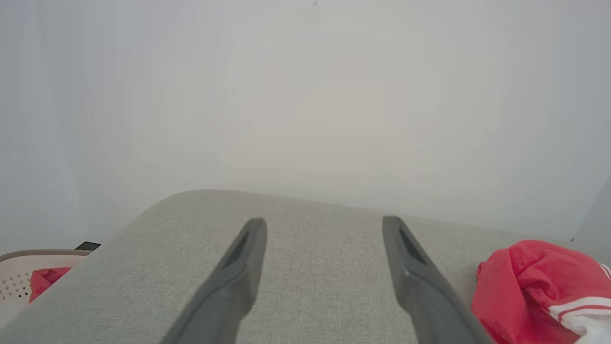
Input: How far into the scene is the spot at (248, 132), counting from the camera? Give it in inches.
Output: The depth is 26.5 inches.
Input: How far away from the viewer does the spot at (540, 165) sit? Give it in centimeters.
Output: Approximately 64.5 centimeters.
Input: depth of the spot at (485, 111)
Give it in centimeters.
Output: Looks like 60.6 centimeters.
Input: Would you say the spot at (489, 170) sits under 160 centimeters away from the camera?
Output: Yes
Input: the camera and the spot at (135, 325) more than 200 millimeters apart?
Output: Yes
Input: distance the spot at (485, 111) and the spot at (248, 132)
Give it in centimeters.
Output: My estimate is 52.1 centimeters.
